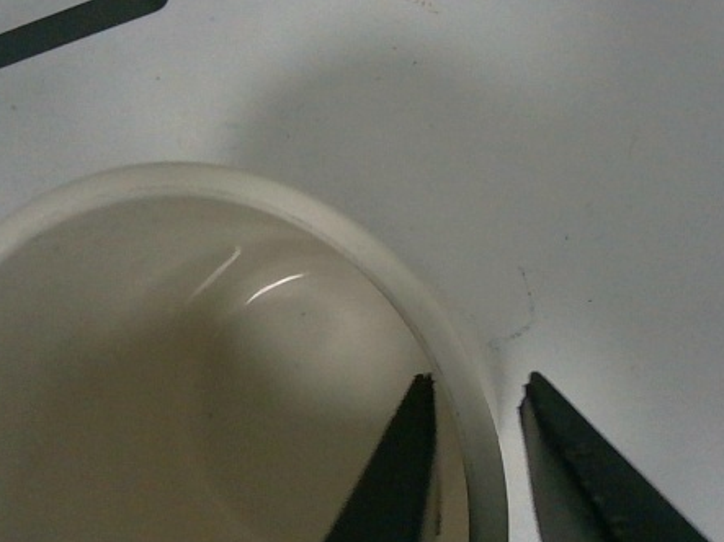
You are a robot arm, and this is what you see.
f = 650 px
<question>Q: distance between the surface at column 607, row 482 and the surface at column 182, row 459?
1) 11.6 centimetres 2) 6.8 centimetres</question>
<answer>1) 11.6 centimetres</answer>
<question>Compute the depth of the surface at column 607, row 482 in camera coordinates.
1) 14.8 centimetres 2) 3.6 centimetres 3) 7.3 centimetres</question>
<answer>3) 7.3 centimetres</answer>
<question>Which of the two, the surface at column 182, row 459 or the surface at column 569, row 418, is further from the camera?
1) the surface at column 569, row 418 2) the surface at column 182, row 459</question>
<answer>2) the surface at column 182, row 459</answer>
